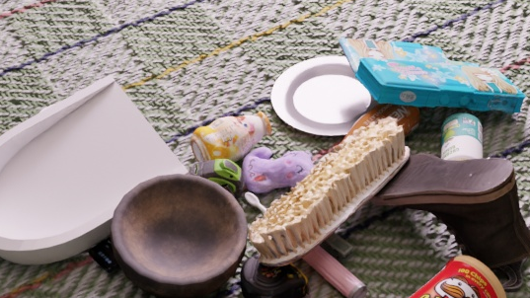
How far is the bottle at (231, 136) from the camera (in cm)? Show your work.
Edges: (190, 144), (271, 131)
Actual span: about 11.2 cm
Span in the image = sqrt((271 - 190)^2 + (144 - 131)^2) = 82 px
Focal length: about 910 px
Depth = focal length * actual span / span in the image = 910 * 11.2 / 82 = 124.3 cm
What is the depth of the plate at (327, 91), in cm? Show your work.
Edges: (271, 95), (371, 95)
Actual span: about 14.7 cm
Span in the image = 371 - 271 = 100 px
Depth = focal length * actual span / span in the image = 910 * 14.7 / 100 = 133.8 cm
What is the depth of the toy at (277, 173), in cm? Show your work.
Edges: (241, 168), (311, 170)
Actual span: about 9.4 cm
Span in the image = sqrt((311 - 241)^2 + (170 - 168)^2) = 70 px
Depth = focal length * actual span / span in the image = 910 * 9.4 / 70 = 122.2 cm
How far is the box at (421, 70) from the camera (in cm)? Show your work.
Edges: (351, 68), (514, 83)
Actual span: about 23.3 cm
Span in the image = sqrt((514 - 351)^2 + (83 - 68)^2) = 164 px
Depth = focal length * actual span / span in the image = 910 * 23.3 / 164 = 129.3 cm
